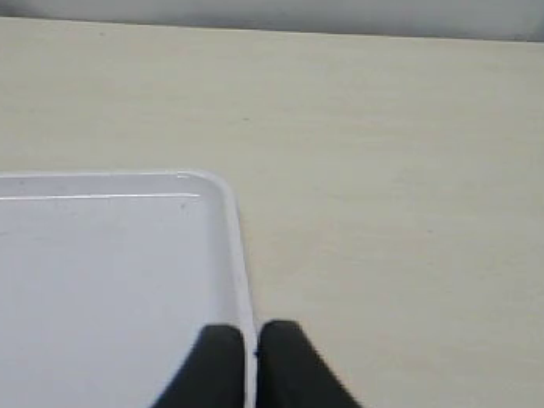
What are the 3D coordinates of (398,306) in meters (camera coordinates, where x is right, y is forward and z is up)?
(0.065, 0.401, -0.053)

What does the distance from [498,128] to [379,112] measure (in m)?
0.08

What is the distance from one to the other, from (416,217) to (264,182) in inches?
3.75

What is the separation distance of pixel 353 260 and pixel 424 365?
0.258 feet

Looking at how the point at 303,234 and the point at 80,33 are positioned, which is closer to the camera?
the point at 303,234

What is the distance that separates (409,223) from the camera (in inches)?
18.08

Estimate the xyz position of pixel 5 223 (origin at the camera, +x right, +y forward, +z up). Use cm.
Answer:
(-15.3, 43.3, -1.1)

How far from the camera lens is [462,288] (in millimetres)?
415

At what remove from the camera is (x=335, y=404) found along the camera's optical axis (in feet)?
0.29

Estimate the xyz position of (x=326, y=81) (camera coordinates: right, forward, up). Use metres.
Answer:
(0.042, 0.604, 0.096)

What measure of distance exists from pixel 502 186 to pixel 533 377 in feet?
0.53

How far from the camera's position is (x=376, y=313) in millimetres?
395

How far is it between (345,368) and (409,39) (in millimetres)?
393

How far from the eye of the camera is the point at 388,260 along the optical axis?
16.93 inches

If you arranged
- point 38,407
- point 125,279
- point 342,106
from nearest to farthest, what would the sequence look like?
1. point 38,407
2. point 125,279
3. point 342,106

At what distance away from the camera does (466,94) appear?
23.59 inches

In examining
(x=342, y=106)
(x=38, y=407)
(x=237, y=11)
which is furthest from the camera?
(x=237, y=11)

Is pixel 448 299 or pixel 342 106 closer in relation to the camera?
pixel 448 299

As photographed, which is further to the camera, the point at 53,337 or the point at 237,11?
the point at 237,11

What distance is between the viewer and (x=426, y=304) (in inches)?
15.91

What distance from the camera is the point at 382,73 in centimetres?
62.0

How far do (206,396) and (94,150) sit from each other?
429 mm

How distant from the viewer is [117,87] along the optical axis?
0.57 m
